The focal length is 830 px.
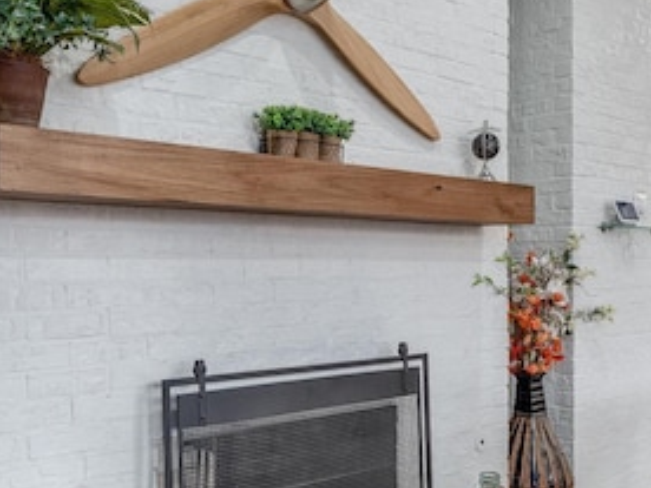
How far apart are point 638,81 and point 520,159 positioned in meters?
0.71

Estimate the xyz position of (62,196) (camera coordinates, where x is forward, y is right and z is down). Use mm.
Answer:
(1849, -575, -102)

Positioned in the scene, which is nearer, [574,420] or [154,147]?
[154,147]

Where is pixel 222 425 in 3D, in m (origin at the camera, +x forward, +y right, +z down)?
(2.17, -0.27, 0.47)

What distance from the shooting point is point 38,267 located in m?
1.95

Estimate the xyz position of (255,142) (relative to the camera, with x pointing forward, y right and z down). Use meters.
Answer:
(2.36, -0.19, -0.28)

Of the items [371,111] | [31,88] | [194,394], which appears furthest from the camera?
[371,111]

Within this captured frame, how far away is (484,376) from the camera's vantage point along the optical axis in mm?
2990

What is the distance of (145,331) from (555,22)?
2277 mm

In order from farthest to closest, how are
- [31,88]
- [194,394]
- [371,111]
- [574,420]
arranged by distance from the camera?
[574,420] → [371,111] → [194,394] → [31,88]

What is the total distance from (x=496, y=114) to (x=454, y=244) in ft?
1.74

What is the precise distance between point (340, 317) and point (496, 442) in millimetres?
902

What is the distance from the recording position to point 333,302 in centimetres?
254

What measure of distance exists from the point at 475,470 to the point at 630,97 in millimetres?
1857

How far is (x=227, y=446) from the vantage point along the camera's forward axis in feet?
7.15

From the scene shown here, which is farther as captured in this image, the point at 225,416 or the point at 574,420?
the point at 574,420

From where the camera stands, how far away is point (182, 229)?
2.20m

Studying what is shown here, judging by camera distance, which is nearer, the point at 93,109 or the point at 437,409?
the point at 93,109

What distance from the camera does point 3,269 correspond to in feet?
6.23

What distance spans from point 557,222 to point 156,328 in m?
1.93

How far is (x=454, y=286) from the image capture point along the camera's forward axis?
291 cm

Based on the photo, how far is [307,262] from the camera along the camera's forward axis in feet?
8.13

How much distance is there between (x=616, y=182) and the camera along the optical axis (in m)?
3.62
